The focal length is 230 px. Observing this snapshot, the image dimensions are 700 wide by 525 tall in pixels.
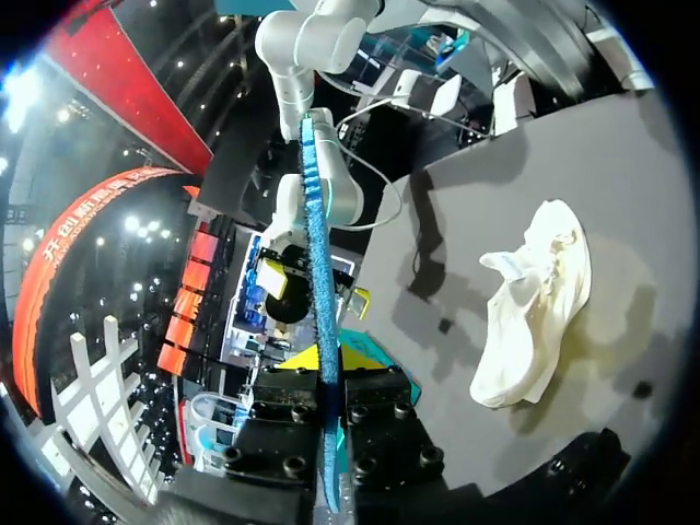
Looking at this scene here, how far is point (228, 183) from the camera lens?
6.905 ft

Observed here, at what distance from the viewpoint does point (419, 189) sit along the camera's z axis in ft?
2.360

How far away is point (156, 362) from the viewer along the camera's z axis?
4614 mm

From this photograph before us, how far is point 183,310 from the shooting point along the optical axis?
5204 mm

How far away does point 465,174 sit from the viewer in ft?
1.631

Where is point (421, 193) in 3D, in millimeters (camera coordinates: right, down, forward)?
(256, -223, 697)

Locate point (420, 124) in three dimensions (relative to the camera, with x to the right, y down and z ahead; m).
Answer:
(0.923, -1.634, 2.285)

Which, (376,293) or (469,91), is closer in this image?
(376,293)

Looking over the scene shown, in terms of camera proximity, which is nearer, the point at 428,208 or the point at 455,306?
the point at 455,306

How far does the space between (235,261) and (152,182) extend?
10.015ft

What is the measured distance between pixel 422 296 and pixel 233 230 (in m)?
6.011

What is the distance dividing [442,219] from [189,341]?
6890 millimetres

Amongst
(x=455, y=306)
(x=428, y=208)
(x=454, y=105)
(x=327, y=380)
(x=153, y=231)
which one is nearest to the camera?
(x=327, y=380)

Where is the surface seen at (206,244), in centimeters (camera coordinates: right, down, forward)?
(-365.4, -46.8, 543.2)

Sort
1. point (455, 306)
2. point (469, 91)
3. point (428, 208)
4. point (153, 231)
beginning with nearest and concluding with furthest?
1. point (455, 306)
2. point (428, 208)
3. point (469, 91)
4. point (153, 231)

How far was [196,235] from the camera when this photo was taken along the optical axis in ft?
17.490

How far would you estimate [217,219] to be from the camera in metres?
5.479

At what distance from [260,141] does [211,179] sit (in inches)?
27.24

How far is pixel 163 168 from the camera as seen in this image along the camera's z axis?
356.0 centimetres

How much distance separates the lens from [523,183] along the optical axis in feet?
1.035

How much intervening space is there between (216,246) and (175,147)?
2911 millimetres

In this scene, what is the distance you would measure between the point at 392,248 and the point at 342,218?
15.22 inches

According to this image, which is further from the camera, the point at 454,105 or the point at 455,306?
the point at 454,105
